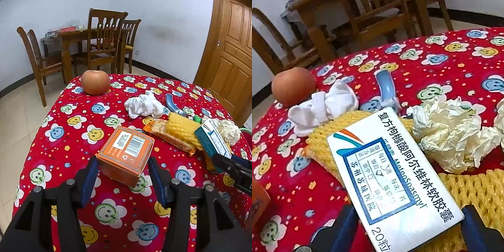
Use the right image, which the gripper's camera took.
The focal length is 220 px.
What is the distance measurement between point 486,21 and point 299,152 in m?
1.997

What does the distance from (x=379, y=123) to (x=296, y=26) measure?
233.8cm

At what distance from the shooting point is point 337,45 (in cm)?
144.5

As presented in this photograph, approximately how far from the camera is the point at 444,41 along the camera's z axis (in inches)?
13.03

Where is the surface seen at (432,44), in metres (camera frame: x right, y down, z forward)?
(0.086, -0.137, 0.334)

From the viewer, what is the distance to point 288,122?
323mm

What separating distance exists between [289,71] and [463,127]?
316 mm

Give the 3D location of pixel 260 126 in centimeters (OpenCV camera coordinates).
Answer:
(-21.9, -0.5, 36.5)

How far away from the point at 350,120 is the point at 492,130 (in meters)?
0.117

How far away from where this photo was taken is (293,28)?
2023 millimetres

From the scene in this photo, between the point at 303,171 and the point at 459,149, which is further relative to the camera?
the point at 303,171

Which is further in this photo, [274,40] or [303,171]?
[274,40]

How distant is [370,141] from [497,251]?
9.5cm

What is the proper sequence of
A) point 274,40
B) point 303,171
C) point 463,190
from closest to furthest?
point 463,190
point 303,171
point 274,40

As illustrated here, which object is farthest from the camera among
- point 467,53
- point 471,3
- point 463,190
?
point 471,3

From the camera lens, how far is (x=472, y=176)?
0.124 metres

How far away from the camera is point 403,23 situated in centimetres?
121.5

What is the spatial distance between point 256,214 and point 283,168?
0.079 meters

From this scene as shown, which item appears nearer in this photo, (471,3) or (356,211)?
(356,211)

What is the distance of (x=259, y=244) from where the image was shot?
0.170 meters

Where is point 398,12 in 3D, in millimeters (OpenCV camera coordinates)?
(98, -703, 1205)

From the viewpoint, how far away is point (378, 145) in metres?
0.132

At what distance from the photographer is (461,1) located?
1752 millimetres
